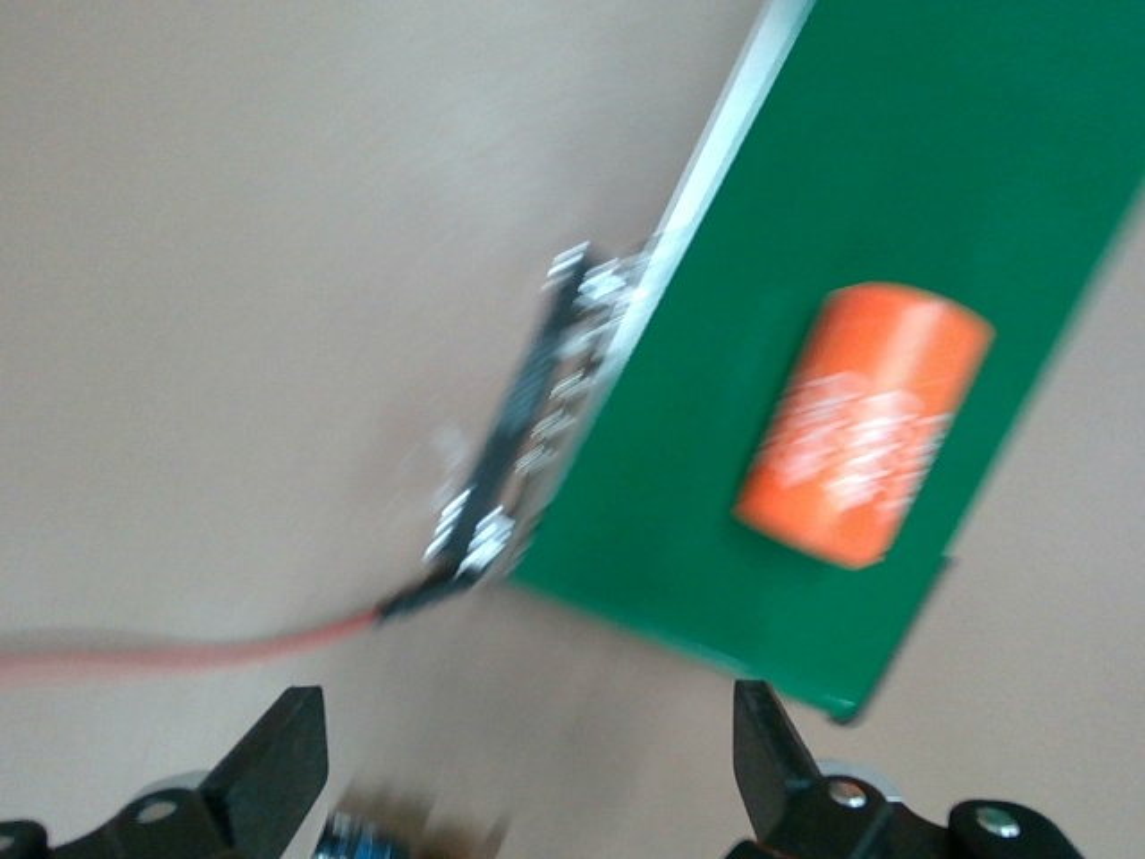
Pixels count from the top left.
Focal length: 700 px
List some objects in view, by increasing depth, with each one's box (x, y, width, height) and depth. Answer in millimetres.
1. orange cylinder: [735, 283, 258, 286], 222 mm
2. green board: [513, 0, 632, 718], 239 mm

